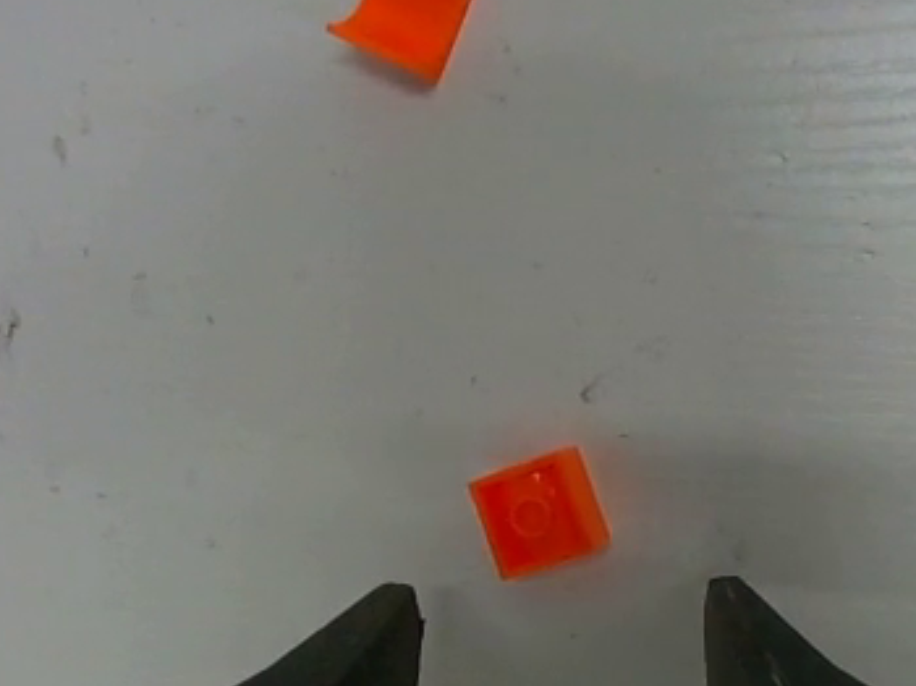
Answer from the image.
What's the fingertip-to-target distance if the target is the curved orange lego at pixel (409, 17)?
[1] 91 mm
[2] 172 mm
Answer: [1] 91 mm
